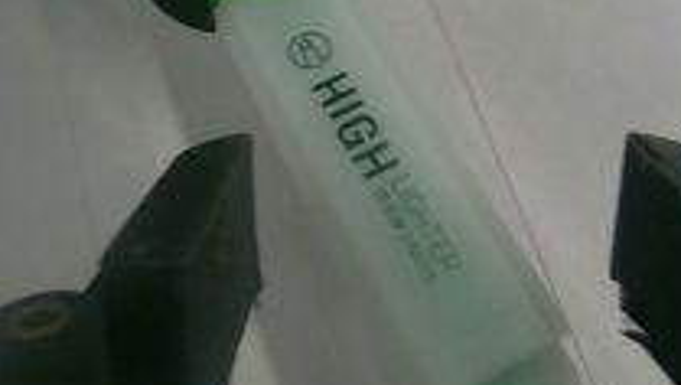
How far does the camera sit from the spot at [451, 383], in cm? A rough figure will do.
10 cm
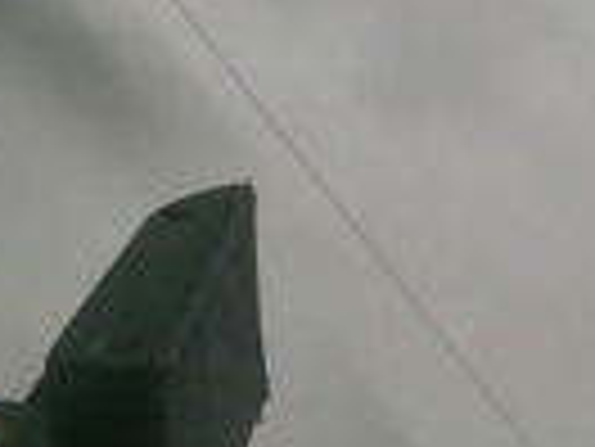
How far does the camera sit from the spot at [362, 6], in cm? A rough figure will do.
23 cm
